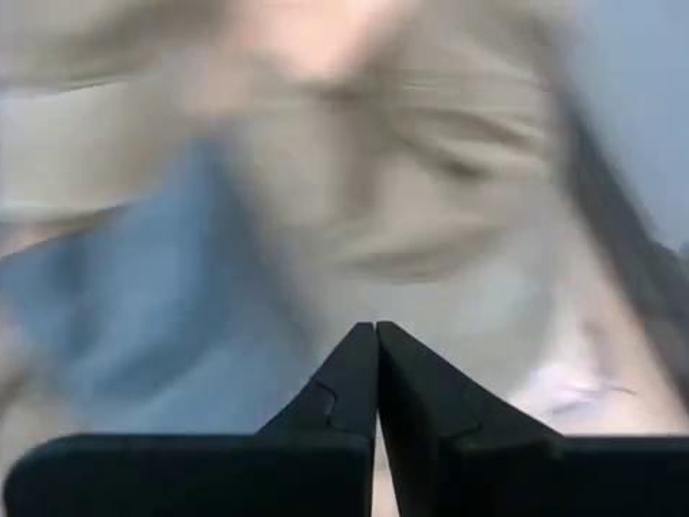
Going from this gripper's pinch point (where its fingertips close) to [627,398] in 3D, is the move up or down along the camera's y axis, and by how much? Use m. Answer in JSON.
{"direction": "down", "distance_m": 0.053}

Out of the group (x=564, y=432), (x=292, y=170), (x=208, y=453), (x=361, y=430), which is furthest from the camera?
(x=292, y=170)

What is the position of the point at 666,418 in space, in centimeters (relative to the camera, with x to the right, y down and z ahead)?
(16.2, 8.1, 23.6)

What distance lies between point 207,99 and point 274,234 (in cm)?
10.9

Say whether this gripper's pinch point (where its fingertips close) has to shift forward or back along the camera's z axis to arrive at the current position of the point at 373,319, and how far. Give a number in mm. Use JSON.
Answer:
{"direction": "forward", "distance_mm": 155}

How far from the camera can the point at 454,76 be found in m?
0.28

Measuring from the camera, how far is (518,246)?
0.859 feet

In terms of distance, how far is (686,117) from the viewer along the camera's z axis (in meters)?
0.26

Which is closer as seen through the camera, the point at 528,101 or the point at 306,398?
the point at 306,398

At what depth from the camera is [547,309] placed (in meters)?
0.25

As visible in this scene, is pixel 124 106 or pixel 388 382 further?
pixel 124 106

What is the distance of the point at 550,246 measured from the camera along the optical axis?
10.19 inches

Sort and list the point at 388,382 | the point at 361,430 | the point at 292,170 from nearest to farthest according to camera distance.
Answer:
the point at 361,430
the point at 388,382
the point at 292,170

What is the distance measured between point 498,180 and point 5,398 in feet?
1.13

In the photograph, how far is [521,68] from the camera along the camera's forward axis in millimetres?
278

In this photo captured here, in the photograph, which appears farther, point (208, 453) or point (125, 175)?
point (125, 175)

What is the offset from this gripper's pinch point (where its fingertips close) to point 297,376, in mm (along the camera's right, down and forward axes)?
(-33, 49, 156)

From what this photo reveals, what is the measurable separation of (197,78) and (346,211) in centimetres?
14.5

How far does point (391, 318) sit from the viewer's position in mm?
263

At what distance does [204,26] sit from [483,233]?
239 millimetres

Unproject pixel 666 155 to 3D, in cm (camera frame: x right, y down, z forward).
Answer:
(17.5, -5.6, 25.6)

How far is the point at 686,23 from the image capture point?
0.878 ft

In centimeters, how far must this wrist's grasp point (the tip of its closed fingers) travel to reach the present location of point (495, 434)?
5.3

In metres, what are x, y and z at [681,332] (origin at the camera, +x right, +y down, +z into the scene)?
(0.173, 0.038, 0.241)

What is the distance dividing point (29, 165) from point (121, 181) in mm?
77

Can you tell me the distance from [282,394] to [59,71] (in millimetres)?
289

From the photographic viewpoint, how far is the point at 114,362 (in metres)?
0.25
